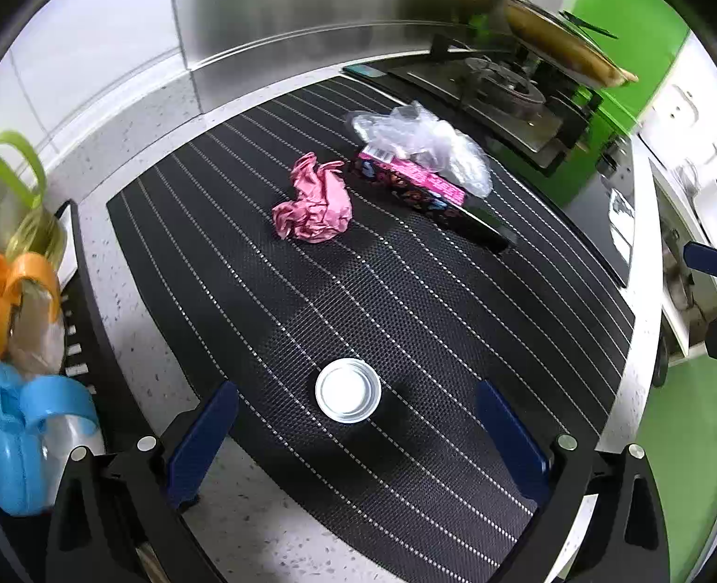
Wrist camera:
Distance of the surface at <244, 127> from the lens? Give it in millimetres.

about 226 millimetres

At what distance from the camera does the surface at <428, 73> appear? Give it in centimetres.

about 29.5 centimetres

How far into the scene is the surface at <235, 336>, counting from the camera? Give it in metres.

about 0.149 metres

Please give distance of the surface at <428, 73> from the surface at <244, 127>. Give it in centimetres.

about 25.1 centimetres

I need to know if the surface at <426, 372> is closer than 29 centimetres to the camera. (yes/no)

yes

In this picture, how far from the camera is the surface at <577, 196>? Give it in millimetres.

about 236 millimetres

